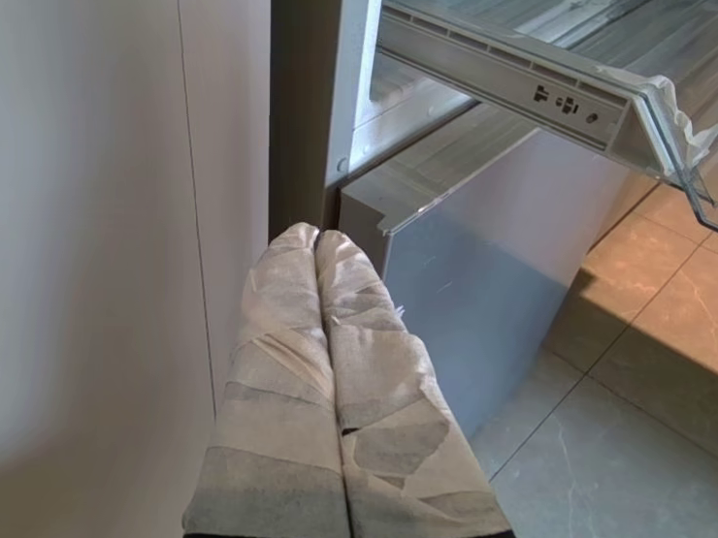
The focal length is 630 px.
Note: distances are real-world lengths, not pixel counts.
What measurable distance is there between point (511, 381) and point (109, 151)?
3.330 ft

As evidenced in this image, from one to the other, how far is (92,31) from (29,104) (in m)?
0.042

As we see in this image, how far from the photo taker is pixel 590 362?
1387mm

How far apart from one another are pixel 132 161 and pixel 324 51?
0.145m

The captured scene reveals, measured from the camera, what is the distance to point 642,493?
3.929 feet

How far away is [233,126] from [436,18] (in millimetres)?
153

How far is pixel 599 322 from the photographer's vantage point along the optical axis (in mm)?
1468

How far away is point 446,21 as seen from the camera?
16.62 inches

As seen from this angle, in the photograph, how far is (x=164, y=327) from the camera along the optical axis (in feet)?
1.359

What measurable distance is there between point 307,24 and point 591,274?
4.343 feet

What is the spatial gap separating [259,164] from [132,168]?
0.115 m

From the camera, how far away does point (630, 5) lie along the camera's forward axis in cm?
67.0

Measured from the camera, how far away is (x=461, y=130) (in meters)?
0.529

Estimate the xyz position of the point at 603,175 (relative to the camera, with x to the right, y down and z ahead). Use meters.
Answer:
(0.294, -0.114, 0.834)

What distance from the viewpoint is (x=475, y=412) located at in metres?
1.077

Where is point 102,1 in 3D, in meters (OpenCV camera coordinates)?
(-0.110, -0.115, 0.259)

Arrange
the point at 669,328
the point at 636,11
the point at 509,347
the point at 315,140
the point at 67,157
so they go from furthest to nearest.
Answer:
the point at 669,328
the point at 509,347
the point at 636,11
the point at 315,140
the point at 67,157

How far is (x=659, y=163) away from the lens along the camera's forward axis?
15.16 inches

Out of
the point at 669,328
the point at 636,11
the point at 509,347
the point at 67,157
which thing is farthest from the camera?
the point at 669,328

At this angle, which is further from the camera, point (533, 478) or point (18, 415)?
point (533, 478)

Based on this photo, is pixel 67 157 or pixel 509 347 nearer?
pixel 67 157

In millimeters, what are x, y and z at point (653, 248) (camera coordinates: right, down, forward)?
(700, -48, 1659)

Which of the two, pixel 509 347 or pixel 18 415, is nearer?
pixel 18 415
